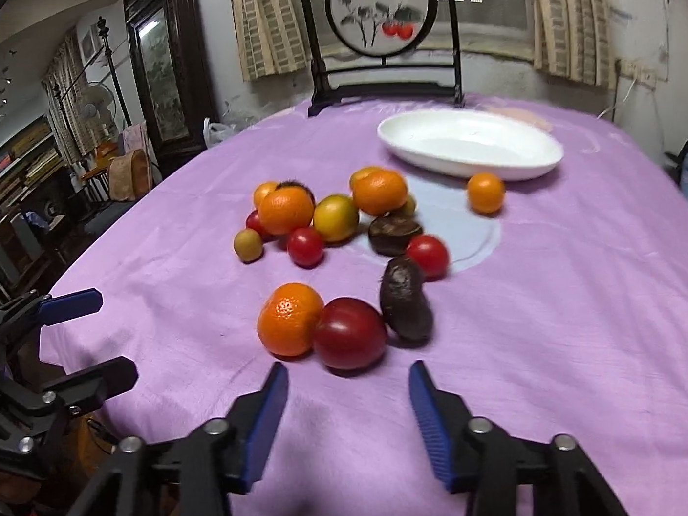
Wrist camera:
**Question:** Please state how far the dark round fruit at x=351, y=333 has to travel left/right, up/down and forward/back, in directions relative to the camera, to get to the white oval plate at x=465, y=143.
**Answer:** 16.8 centimeters right, 23.7 centimeters up, 23.3 centimeters forward

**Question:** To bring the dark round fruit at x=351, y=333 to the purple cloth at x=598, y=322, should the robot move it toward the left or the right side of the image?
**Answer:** right

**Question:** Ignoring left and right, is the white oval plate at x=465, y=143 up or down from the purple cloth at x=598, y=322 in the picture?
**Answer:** up

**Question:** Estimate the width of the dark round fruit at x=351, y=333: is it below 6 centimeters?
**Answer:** yep

